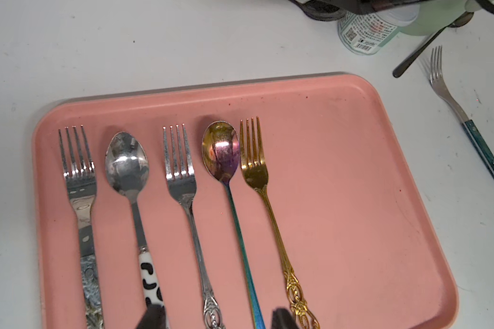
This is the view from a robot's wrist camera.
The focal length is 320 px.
Query: Looking through the back of a transparency of this image, is the grey patterned handle at [79, 184] on the left or right of the gold fork at [255, 166]?
Result: right
Query: Which sideways nudge to the grey patterned handle at [79, 184] is the risky one with the gold fork at [255, 166] nearby, right or left from the camera's view?
Result: right
Query: If a grasp were aimed at the exact centre of this view, on which side of the pink tray at [362, 205] would the gripper close, right or left?
Result: left
